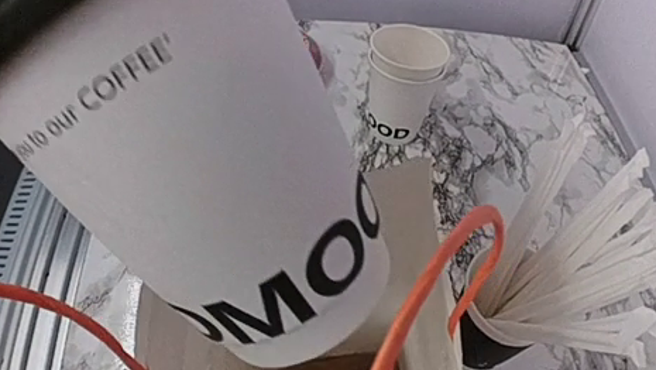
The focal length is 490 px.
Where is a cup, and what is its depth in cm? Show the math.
Position in the image: (397, 100)
Endpoints: (369, 94), (428, 111)
Size in the image = sqrt((428 - 369)**2 + (111 - 94)**2) = 61 px
Actual size ~ 7.1 cm
Distance from the camera = focal length * actual size / size in the image = 490 * 7.1 / 61 = 57.0 cm
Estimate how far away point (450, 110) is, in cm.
63.8
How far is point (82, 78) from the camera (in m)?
0.077
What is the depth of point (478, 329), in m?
0.360
